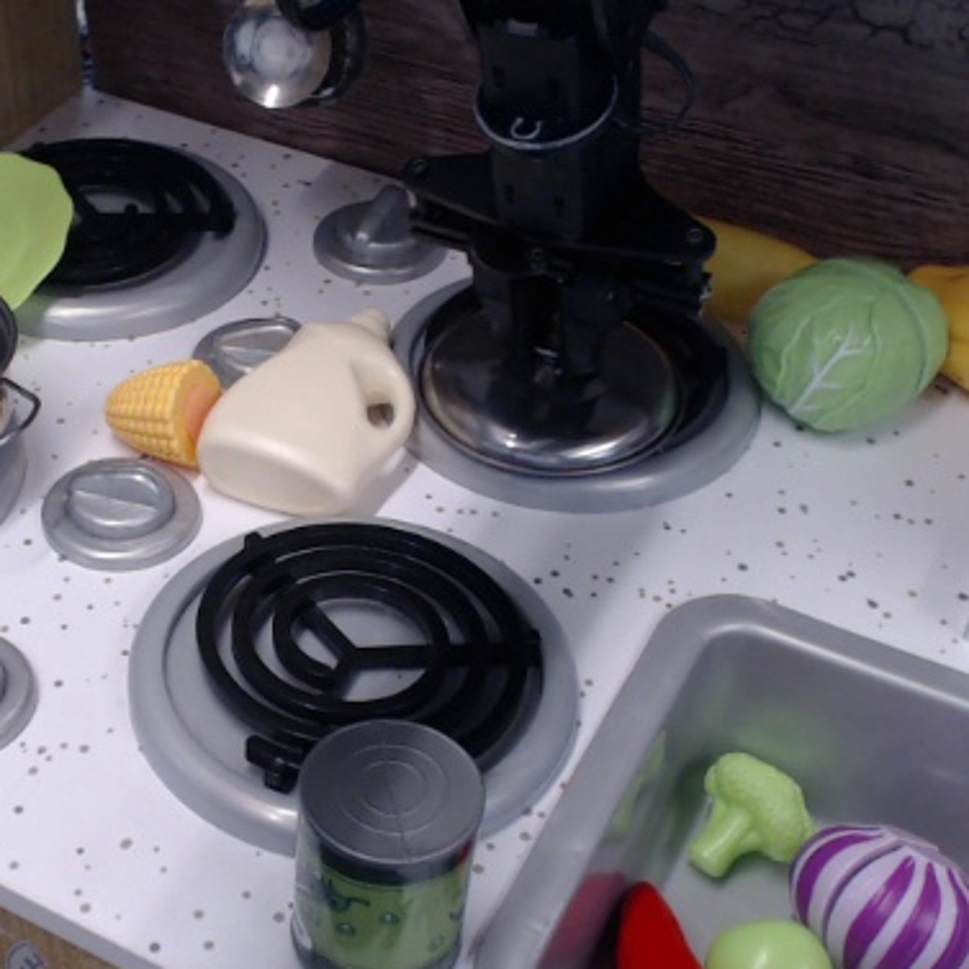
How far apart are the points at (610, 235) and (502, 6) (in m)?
0.084
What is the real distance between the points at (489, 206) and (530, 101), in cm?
5.4
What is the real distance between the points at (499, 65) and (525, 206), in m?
0.054
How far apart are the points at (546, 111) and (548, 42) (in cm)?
2.5
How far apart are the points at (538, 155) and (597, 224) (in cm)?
3.5
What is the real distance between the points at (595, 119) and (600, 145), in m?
0.024
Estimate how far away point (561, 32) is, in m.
0.416
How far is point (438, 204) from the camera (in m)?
0.518
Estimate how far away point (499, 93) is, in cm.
44.6
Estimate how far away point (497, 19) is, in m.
0.423
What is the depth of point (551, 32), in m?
0.418
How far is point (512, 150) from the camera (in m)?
0.462
